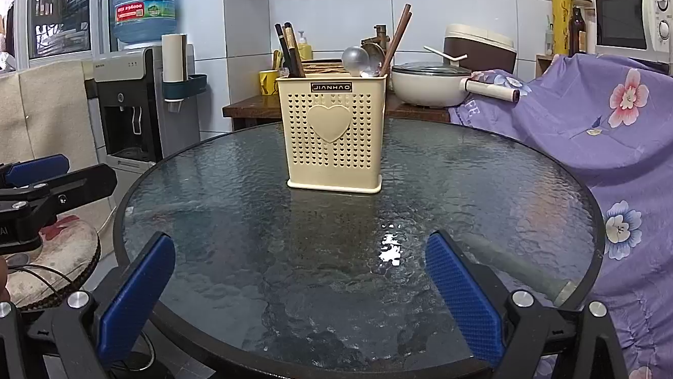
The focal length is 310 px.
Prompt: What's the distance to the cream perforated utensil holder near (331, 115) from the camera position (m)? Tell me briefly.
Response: The cream perforated utensil holder near (331, 115) appears at a camera distance of 0.404 metres.

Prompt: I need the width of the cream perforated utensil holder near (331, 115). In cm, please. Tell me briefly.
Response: The physical width of the cream perforated utensil holder near (331, 115) comes out to 13.3 centimetres.

